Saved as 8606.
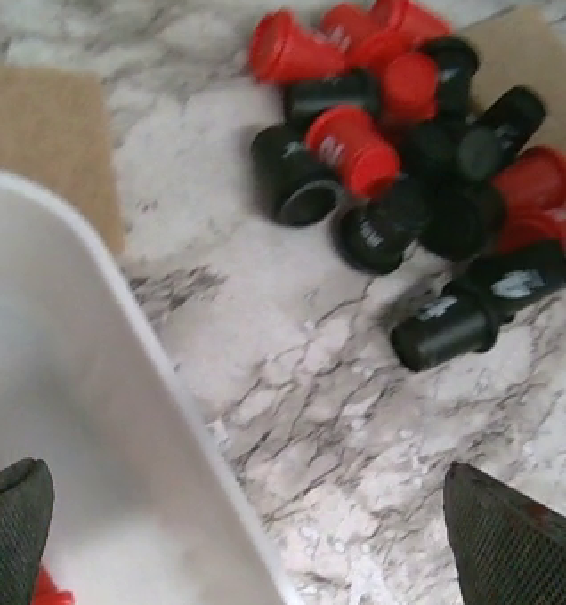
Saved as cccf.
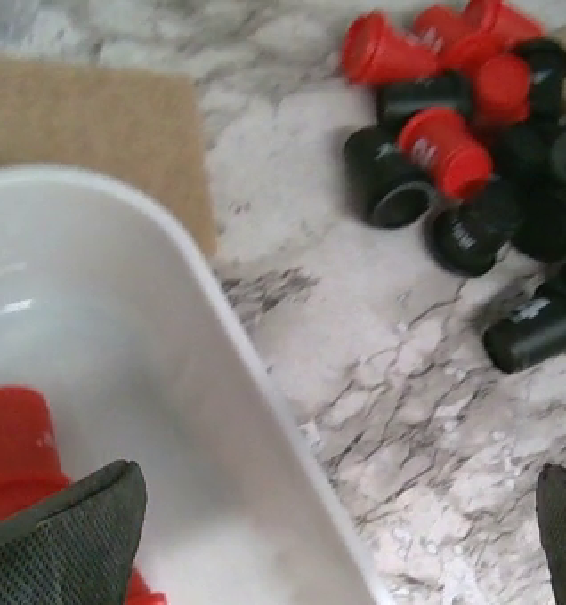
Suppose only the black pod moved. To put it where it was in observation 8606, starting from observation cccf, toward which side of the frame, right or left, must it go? left
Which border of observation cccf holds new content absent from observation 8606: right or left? left
